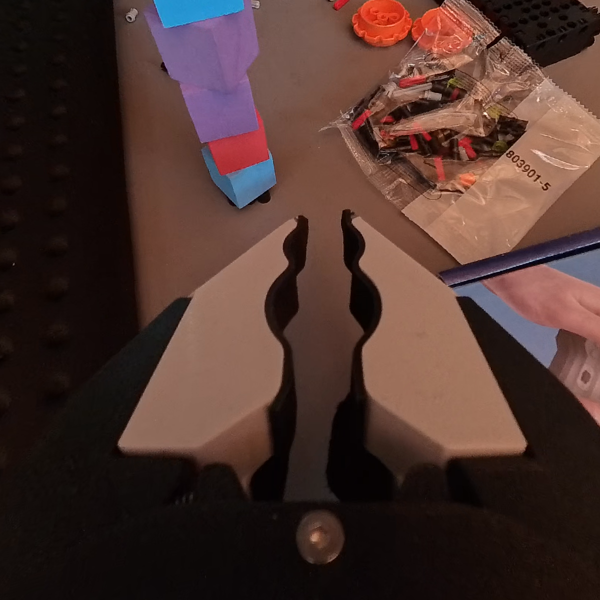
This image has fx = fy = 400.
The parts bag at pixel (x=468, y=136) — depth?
21.5 centimetres
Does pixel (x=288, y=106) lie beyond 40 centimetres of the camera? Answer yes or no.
no
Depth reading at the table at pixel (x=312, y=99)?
24.3 centimetres
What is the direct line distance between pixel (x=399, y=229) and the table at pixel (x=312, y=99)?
10.7 centimetres
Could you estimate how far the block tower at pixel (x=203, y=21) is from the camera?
11.8 centimetres
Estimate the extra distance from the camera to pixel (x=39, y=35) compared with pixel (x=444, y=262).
4.9 centimetres
